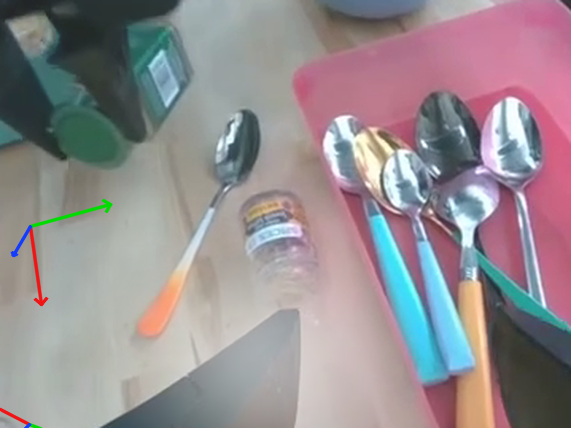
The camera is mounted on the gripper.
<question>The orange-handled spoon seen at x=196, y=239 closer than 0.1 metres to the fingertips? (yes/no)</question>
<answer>No.</answer>
